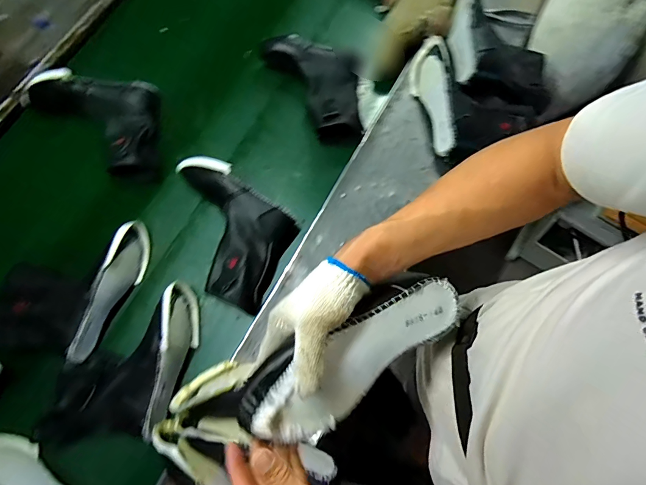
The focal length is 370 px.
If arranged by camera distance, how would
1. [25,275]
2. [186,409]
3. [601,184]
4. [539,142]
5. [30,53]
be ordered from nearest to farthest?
[601,184] < [539,142] < [186,409] < [25,275] < [30,53]

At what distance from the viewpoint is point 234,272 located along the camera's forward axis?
0.772 meters

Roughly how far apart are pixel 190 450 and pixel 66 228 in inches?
22.19

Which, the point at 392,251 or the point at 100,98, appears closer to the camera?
the point at 392,251

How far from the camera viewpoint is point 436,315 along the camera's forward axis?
1.362ft

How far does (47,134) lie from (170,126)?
26.8 centimetres

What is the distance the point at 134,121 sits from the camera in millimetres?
852

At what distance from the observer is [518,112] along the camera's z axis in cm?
85.9

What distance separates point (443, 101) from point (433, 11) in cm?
22.7

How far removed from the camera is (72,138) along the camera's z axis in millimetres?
859

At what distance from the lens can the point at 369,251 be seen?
14.70 inches

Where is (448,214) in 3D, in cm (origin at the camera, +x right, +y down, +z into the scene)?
(12.3, -2.7, 36.4)

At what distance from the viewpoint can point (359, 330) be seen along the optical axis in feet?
1.245

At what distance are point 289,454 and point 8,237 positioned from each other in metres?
0.783

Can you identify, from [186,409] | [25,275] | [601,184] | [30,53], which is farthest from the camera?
[30,53]

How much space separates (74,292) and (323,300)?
2.277 feet

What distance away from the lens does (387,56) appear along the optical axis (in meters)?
0.880

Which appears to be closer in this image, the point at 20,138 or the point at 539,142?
the point at 539,142

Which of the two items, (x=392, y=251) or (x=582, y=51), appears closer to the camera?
(x=392, y=251)

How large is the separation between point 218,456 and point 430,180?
0.704m

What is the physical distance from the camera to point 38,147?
84.9 cm

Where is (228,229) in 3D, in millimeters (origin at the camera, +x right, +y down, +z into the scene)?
(-202, -28, 795)

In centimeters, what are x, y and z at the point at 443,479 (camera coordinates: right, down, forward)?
(14.2, 27.9, 43.7)
